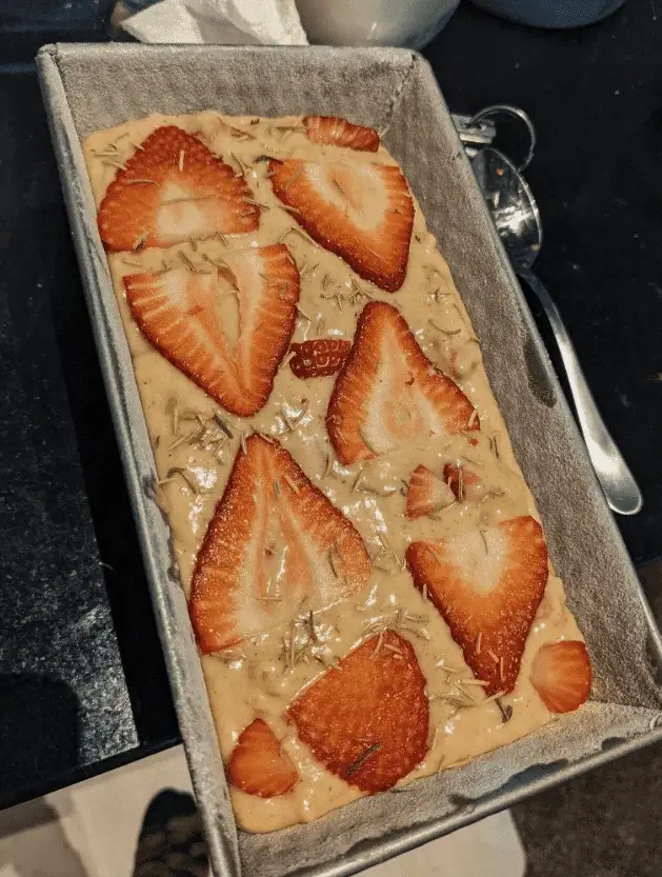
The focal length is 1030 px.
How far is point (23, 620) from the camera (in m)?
0.296
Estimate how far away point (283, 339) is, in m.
0.299
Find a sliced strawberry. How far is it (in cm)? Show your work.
Position in the image: (272, 551)
Edge pixels: (219, 650), (305, 477)
Size in the image = √((305 - 219)² + (650 - 477)²) = 193 px
Actual size ≈ 5.3 cm
Depth = focal length · actual size / size in the image = 1030 · 5.3 / 193 = 28.3 cm
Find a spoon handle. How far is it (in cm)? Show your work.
Position in the image: (589, 415)
Edge pixels: (526, 270), (629, 514)
Size in the image = √((629 - 526)² + (514 - 270)²) = 265 px
Actual size ≈ 9.1 cm
Depth = focal length · actual size / size in the image = 1030 · 9.1 / 265 = 35.4 cm
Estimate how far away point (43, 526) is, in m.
0.305
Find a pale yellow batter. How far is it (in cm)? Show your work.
Position in the image: (347, 485)
Edge pixels: (226, 117), (416, 775)
Size in the image = √((416 - 226)² + (775 - 117)²) = 685 px
Actual size ≈ 19.6 cm
Depth = focal length · actual size / size in the image = 1030 · 19.6 / 685 = 29.5 cm
